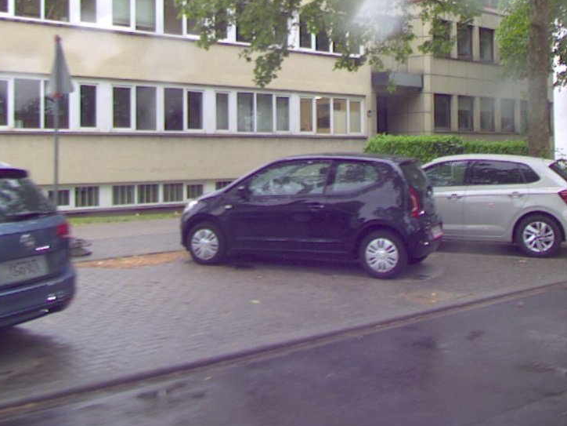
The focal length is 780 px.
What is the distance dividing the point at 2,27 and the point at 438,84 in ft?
56.8

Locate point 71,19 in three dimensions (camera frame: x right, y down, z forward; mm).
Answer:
(-5714, -5003, 20278)

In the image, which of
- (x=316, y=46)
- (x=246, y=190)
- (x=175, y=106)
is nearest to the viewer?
(x=246, y=190)

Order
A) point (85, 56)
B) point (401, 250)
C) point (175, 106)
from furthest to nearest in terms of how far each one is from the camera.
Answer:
point (175, 106)
point (85, 56)
point (401, 250)

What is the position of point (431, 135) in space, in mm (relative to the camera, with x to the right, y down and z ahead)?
(4753, -2406, 25212)

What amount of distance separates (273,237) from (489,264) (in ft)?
9.58

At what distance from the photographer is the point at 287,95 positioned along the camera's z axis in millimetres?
26335

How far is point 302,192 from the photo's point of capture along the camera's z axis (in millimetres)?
9908

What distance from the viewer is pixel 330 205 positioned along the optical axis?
9.77 metres

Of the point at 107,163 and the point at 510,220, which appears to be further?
the point at 107,163

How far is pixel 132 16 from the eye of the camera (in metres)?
21.7

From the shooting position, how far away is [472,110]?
32.5 metres

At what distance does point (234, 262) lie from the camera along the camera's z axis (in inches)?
414

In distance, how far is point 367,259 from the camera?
9.63 metres

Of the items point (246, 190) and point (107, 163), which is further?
point (107, 163)

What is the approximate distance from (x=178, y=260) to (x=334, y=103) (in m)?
18.0

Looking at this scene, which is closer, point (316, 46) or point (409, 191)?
point (409, 191)

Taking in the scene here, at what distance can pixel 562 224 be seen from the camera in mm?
11351

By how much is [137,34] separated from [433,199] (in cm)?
1423

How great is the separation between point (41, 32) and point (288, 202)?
12.4 m

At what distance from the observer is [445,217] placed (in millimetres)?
9994

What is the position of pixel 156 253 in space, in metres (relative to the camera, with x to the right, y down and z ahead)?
(-1.82, 0.54, 11.12)

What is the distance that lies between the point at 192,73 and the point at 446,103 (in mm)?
14146
